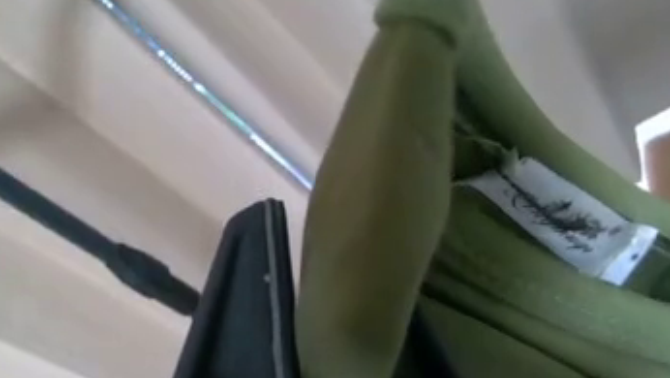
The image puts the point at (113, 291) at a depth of 33.5 inches.
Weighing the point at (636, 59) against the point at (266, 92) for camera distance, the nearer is the point at (266, 92).
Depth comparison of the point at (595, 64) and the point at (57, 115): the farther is the point at (595, 64).
